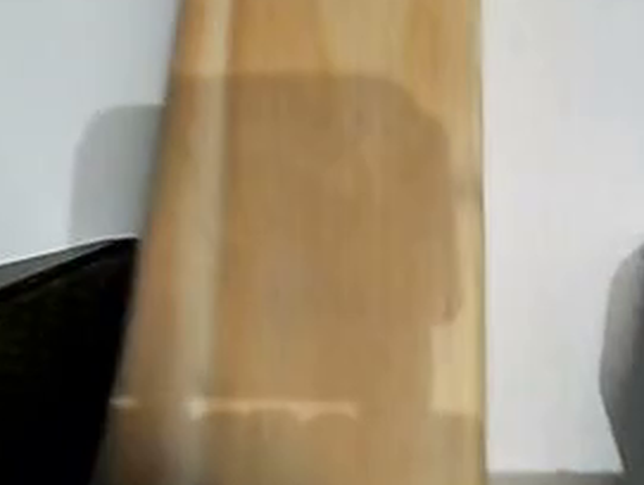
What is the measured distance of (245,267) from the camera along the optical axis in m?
0.081

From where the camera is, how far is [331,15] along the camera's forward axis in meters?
0.089

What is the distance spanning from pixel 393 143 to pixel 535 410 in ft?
0.140

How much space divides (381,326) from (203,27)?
0.044m

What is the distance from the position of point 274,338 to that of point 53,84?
2.64 inches

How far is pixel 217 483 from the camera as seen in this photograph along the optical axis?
0.075m

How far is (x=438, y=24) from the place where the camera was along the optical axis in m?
0.086

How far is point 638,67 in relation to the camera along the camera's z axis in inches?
4.14

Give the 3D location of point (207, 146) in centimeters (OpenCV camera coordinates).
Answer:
(-1.3, -1.1, 8.7)

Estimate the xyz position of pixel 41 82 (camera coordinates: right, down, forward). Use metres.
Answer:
(-0.044, -0.026, 0.122)

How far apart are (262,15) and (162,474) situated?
0.054 m

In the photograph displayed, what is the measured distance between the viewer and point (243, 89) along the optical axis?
0.088m

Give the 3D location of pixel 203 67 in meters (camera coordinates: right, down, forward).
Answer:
(-0.014, -0.021, 0.090)

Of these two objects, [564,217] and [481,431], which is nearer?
[481,431]

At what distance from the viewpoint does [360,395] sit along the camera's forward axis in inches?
2.95

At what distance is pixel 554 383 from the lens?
97 millimetres

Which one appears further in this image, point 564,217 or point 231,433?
point 564,217

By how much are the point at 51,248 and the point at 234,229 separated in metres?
0.043

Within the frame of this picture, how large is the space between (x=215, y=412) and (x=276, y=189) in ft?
0.082

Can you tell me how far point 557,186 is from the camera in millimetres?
103
